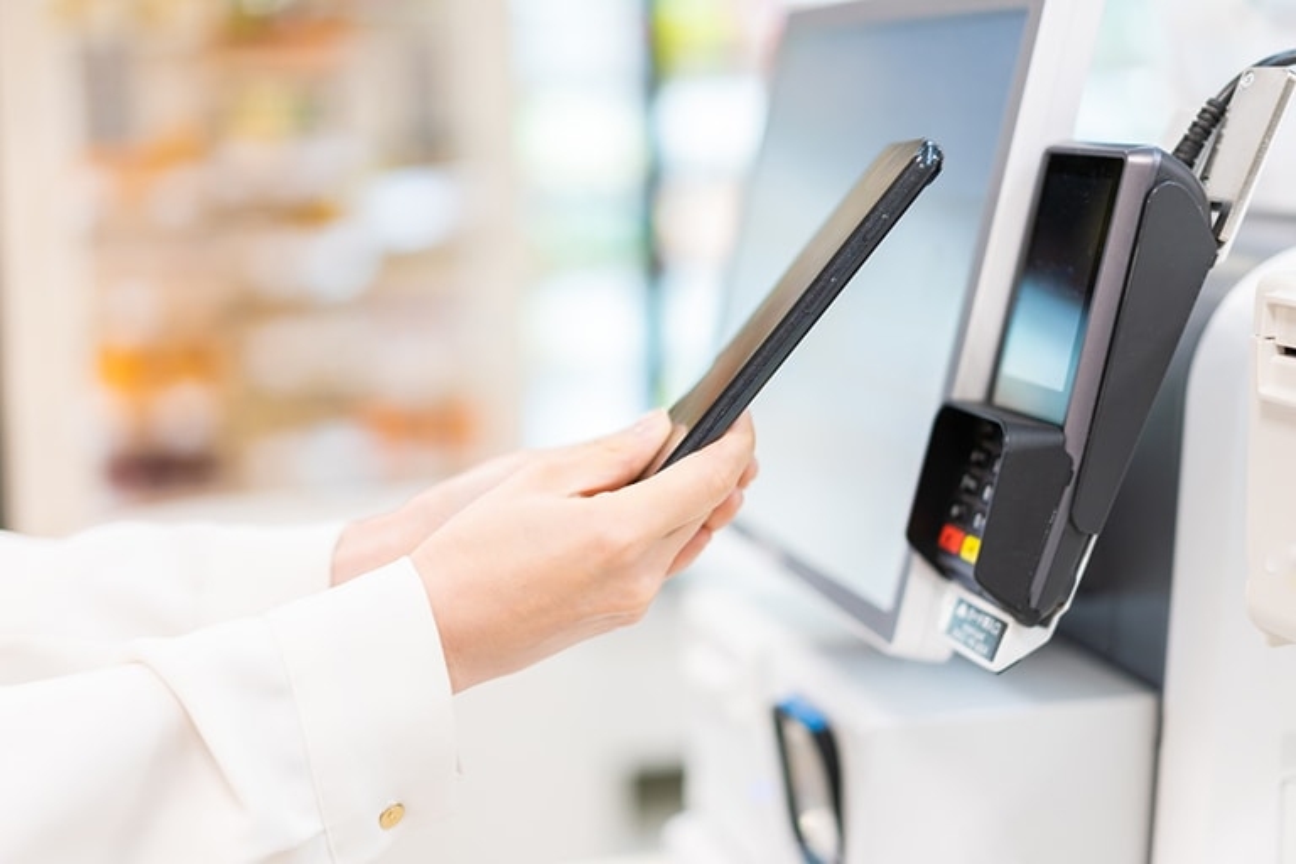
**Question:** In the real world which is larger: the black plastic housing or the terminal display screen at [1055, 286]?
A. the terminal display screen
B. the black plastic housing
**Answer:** B

